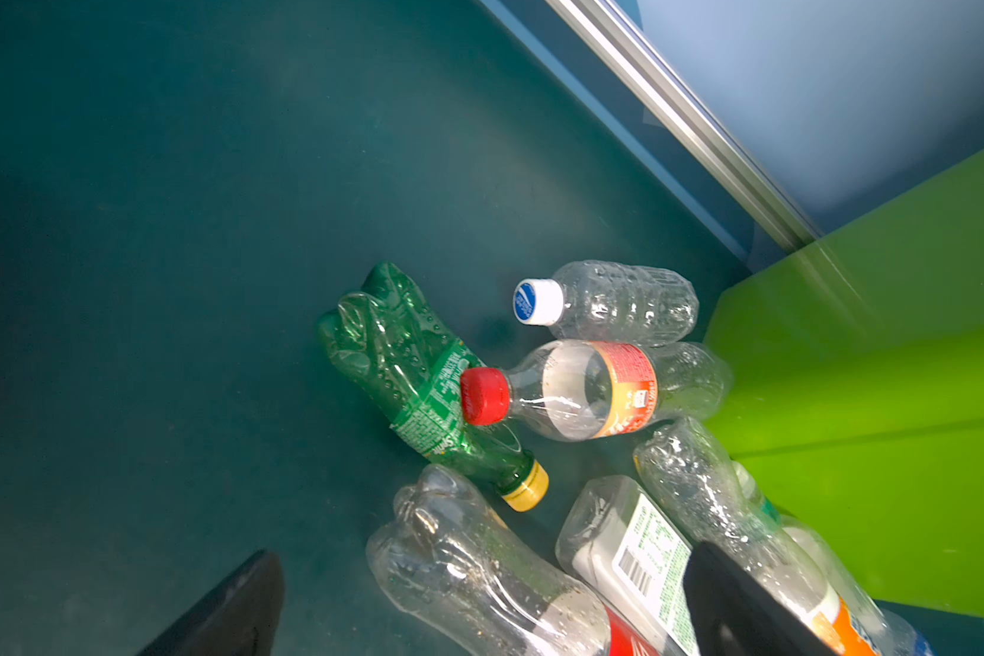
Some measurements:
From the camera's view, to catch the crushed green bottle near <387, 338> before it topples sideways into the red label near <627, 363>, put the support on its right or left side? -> right
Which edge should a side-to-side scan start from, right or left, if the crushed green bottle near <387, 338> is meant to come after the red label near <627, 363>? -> right
